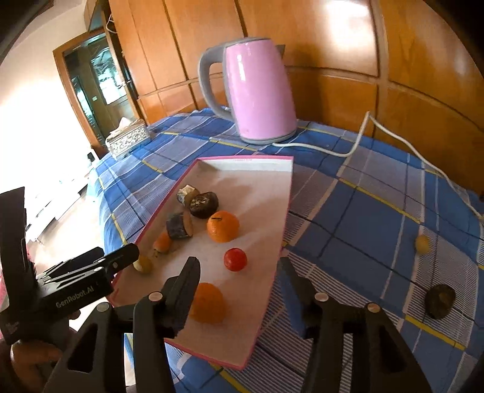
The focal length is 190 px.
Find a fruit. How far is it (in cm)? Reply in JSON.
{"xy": [222, 224], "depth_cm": 21.3}
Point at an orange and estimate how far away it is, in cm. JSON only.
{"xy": [209, 309], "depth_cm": 14.8}
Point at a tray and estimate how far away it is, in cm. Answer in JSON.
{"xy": [251, 186], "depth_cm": 29.9}
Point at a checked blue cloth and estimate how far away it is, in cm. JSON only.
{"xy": [358, 210], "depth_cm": 22.6}
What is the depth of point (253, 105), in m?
0.335
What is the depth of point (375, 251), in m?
0.182
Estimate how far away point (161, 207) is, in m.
0.275
